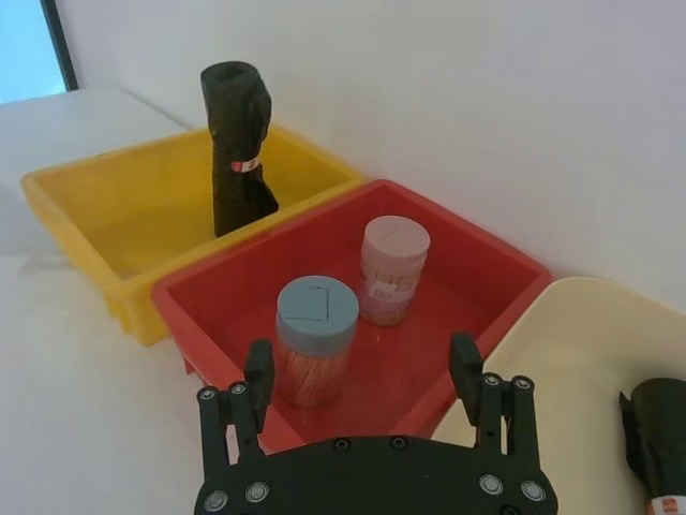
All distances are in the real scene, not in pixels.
distance from the spot at pixel [565, 48] to the spot at pixel [43, 337] is roughly 424 mm
The camera sees the spot at pixel [137, 363] at a depth of 306 mm.
The distance between the lens and the spot at pixel [278, 378] is 280 mm.
